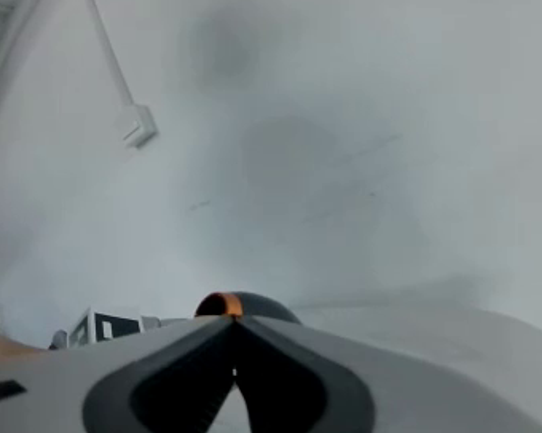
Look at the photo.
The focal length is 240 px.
Point 184,228 vs point 455,206: is the first one farther from the camera? Format: JSON
Answer: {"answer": true}
Along the viewing direction, how far away is point 400,29 in cm? Roughly is fine. Format: JSON
Answer: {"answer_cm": 38}
Which is at less depth: point 359,77 or point 327,245? Format: JSON
Answer: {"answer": "point 359,77"}
